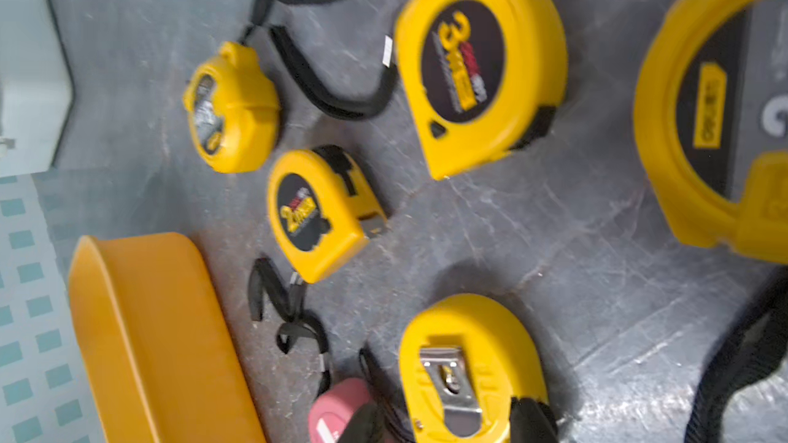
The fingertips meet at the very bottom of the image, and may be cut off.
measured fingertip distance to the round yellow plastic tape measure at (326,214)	11.1 cm
